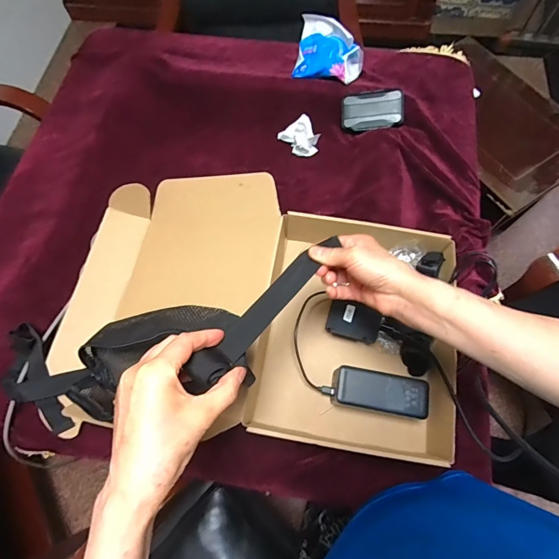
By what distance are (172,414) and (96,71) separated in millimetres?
894

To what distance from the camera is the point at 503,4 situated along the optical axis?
6.445 ft

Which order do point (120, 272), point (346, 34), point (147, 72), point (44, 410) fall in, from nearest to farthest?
point (44, 410) < point (120, 272) < point (346, 34) < point (147, 72)

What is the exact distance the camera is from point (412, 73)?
830mm

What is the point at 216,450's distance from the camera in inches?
21.30

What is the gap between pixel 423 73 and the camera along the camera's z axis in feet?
2.71

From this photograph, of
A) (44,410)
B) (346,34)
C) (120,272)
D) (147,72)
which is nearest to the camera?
(44,410)

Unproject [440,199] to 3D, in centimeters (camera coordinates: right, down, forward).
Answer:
(31.6, -15.6, 71.1)

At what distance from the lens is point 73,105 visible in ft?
2.69

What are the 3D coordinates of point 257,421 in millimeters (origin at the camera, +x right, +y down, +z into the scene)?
(-33, 212, 541)

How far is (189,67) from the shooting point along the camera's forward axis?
833 mm

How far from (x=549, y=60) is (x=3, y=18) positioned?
9.124ft

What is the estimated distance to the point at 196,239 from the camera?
25.10 inches

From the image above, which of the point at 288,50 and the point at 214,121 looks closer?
the point at 214,121

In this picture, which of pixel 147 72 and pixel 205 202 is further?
pixel 147 72

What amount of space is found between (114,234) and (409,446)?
600 millimetres

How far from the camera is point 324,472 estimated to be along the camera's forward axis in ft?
1.81

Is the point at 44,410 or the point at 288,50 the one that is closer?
the point at 44,410

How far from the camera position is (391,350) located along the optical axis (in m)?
0.58

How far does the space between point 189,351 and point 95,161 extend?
0.61m

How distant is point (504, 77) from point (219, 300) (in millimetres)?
1462

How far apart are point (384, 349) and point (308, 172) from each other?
408 millimetres

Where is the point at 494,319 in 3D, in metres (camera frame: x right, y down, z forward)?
(0.197, 0.037, 0.333)
